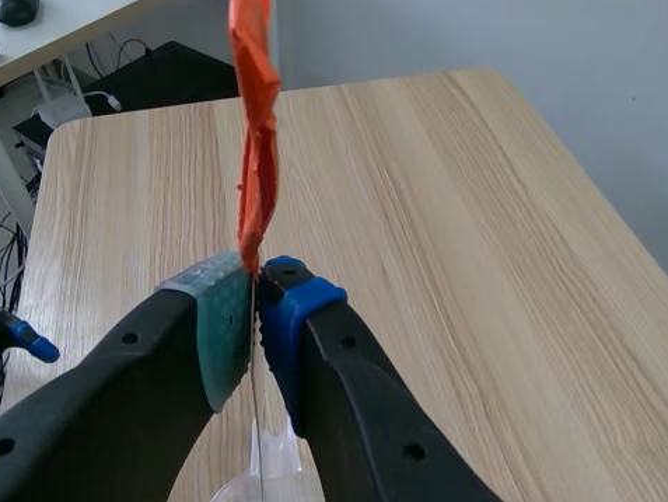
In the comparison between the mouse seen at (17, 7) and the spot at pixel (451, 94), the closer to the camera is the spot at pixel (451, 94).
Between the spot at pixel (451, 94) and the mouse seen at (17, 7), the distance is 718 mm.
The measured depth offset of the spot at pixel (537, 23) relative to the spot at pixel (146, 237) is 487 mm.
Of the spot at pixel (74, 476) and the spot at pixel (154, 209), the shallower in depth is the spot at pixel (74, 476).
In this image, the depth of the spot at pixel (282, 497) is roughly 325 mm.
